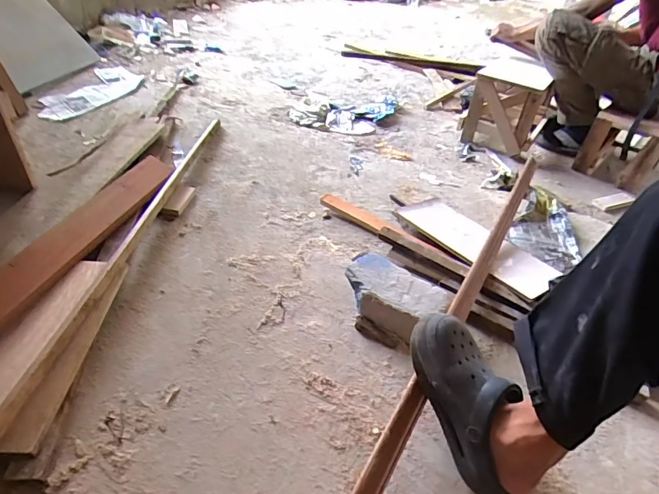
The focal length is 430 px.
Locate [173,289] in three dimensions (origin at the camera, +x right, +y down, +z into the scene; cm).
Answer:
(-32.0, 8.8, 88.5)

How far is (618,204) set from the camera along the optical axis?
1376 mm

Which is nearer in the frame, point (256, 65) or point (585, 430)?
point (585, 430)

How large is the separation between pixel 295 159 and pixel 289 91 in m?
0.63

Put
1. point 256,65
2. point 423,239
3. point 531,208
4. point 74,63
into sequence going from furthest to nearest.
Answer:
point 256,65
point 74,63
point 531,208
point 423,239

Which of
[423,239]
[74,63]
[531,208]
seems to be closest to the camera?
[423,239]

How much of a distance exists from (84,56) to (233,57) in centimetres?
65.0

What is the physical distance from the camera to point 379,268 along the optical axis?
0.87 m

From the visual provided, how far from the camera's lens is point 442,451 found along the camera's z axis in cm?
67.6

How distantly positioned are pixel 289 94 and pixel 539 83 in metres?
1.02

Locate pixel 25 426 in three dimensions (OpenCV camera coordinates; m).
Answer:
(-0.438, 0.259, 0.620)

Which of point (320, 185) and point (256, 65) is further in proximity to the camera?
point (256, 65)

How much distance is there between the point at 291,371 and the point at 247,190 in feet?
1.92

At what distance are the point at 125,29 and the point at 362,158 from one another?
1.44 meters

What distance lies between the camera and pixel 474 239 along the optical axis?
3.494ft

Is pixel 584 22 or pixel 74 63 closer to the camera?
pixel 584 22

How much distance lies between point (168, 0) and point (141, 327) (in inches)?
89.29

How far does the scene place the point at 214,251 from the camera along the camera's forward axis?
0.98 m

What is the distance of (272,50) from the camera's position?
2123 millimetres

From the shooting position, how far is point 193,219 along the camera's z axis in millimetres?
1065

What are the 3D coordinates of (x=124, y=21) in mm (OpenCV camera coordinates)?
(-983, -1078, 2056)

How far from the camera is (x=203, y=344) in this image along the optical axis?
0.79m

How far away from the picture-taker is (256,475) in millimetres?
629
